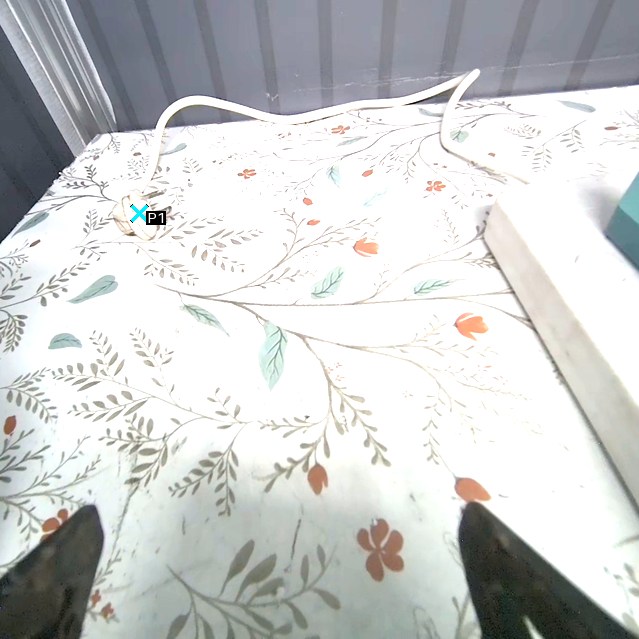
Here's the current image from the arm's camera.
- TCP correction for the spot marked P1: left 3.6 inches; up 1.5 inches
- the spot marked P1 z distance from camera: 9.5 inches
